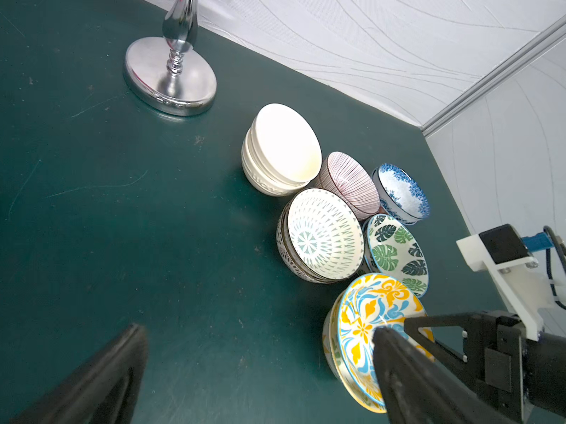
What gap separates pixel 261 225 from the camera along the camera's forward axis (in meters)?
0.347

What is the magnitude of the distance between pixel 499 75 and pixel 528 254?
2.347ft

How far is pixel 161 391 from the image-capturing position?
214mm

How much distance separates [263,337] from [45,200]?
0.276 meters

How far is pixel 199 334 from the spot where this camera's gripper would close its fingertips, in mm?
188

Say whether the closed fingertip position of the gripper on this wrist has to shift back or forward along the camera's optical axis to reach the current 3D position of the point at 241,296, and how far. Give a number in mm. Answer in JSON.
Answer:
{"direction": "forward", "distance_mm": 192}

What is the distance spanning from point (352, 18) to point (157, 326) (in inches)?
25.92

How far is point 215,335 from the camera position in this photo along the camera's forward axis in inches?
10.08

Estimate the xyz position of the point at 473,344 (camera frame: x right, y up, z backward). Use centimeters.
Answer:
(18.3, -12.1, -25.4)

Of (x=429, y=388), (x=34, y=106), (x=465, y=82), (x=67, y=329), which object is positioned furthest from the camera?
(x=465, y=82)

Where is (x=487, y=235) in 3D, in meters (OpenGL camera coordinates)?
(0.201, -0.021, -0.257)

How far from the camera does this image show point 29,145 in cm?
23.7

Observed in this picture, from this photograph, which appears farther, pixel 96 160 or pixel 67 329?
pixel 96 160

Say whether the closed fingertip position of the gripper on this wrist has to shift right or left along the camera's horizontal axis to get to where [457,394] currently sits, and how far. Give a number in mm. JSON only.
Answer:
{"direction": "right", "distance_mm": 53}

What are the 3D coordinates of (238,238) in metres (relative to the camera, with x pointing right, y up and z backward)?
(-0.061, -0.034, -0.319)

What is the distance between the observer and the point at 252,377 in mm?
259

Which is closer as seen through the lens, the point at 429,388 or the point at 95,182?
the point at 429,388

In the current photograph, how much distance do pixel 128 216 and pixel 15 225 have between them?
97mm

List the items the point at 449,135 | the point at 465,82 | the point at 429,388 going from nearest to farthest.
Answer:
the point at 429,388
the point at 465,82
the point at 449,135

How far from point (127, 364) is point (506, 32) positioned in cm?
93.0

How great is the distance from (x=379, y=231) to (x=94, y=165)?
0.419m

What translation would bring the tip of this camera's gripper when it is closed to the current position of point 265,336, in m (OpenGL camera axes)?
(-0.013, -0.090, -0.187)

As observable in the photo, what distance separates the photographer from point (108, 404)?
0.076 m

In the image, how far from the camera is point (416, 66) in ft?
2.182

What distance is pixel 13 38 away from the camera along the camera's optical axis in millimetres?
274

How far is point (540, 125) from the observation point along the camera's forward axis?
627 mm

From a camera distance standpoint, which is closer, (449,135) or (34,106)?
(34,106)
